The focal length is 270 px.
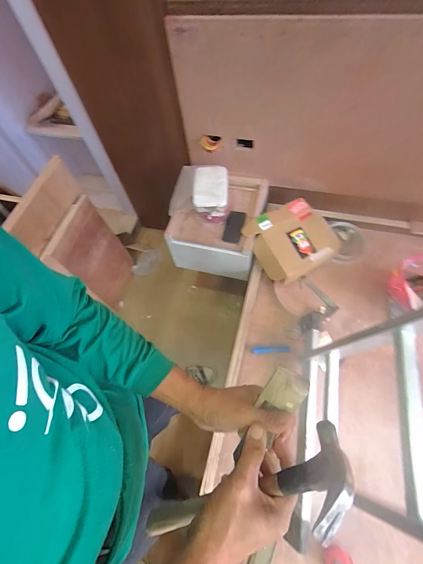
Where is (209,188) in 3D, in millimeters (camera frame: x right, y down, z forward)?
(-8, -371, 1060)

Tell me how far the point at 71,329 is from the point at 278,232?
2.963 ft

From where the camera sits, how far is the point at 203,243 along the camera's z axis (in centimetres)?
106.6

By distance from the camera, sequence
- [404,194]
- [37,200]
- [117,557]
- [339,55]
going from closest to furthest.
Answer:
[117,557] → [339,55] → [37,200] → [404,194]

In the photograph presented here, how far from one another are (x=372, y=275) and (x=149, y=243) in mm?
1215

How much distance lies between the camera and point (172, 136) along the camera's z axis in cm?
133.3

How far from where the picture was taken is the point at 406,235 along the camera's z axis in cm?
118.0

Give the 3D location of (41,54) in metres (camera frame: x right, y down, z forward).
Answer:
(-0.655, -0.874, 1.028)

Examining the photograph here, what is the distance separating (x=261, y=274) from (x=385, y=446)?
70.8 centimetres

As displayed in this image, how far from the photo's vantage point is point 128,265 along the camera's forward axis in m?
1.592

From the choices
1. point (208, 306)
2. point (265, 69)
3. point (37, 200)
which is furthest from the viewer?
point (208, 306)

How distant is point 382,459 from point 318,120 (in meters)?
1.175

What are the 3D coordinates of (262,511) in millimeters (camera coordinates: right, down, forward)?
(55, 251, 292)

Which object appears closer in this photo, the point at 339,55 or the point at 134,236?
the point at 339,55

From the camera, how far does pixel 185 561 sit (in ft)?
0.877

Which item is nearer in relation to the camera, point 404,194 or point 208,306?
point 404,194

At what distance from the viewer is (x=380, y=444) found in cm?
84.6

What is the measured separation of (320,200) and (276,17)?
2.205 feet

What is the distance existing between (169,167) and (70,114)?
20.91 inches

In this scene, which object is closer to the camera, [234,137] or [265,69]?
[265,69]

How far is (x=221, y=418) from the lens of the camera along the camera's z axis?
363 mm

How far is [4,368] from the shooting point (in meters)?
0.203

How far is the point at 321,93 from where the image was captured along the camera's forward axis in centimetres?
92.5
